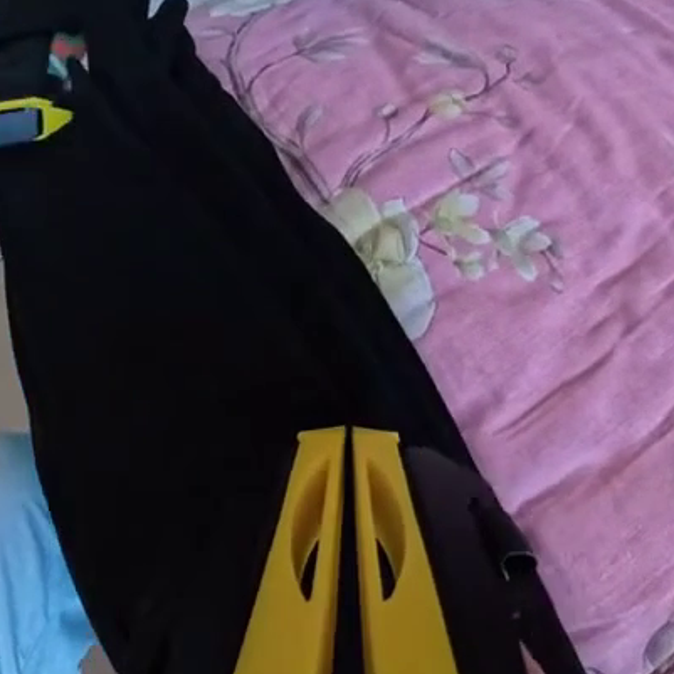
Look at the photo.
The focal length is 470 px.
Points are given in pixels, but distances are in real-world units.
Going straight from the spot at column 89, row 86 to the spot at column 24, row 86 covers 10.4 centimeters.
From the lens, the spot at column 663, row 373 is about 20.5 centimeters away.
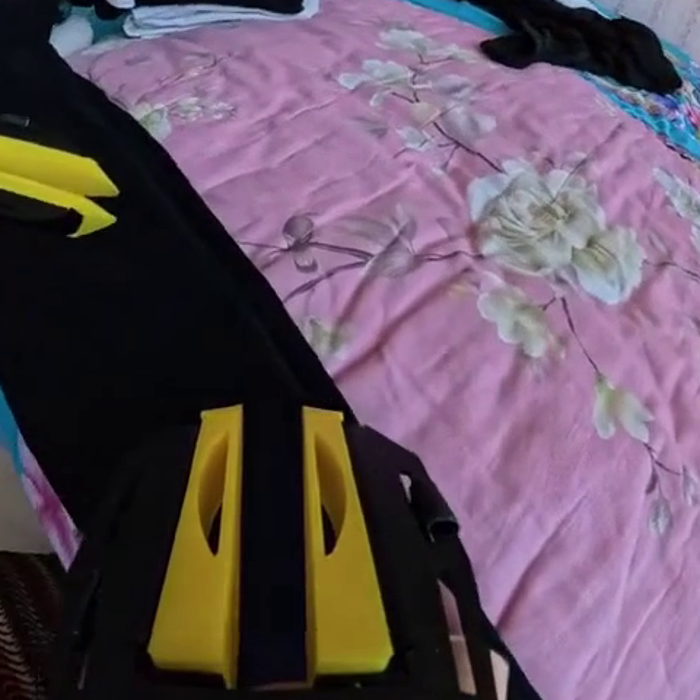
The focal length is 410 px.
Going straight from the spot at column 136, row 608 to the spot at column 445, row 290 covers 27.9 centimeters.
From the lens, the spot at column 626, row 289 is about 33.2 centimeters away.
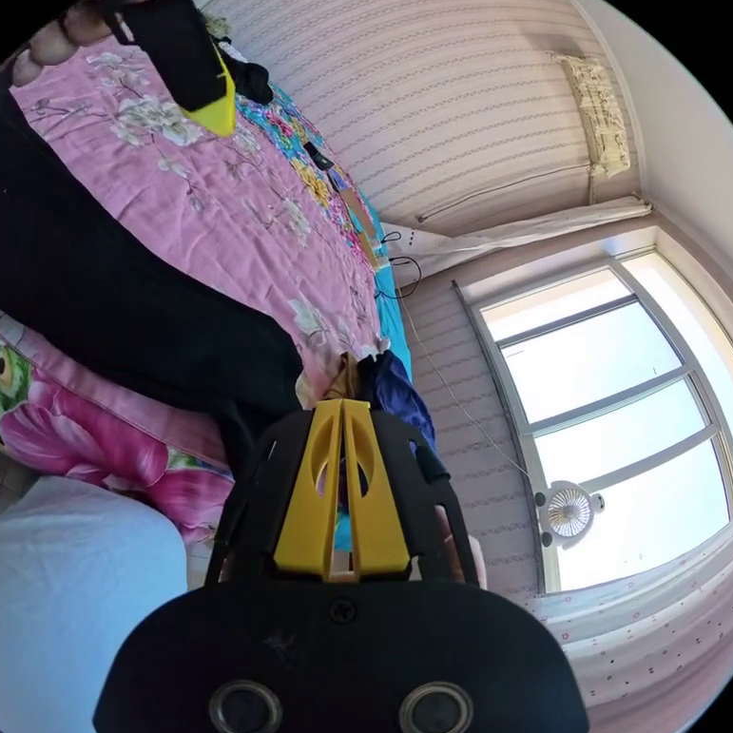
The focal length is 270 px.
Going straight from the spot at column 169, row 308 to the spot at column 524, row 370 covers 172.7 centimeters.
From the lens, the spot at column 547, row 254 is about 159.5 centimeters away.
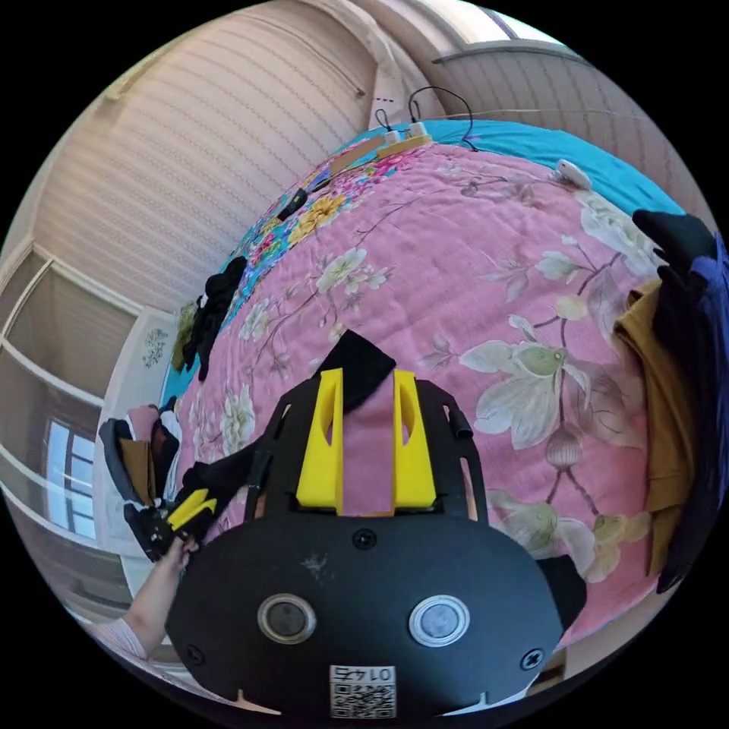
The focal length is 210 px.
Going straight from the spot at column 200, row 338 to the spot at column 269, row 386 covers 72.3 centimeters.
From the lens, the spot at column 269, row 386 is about 34.3 centimeters away.
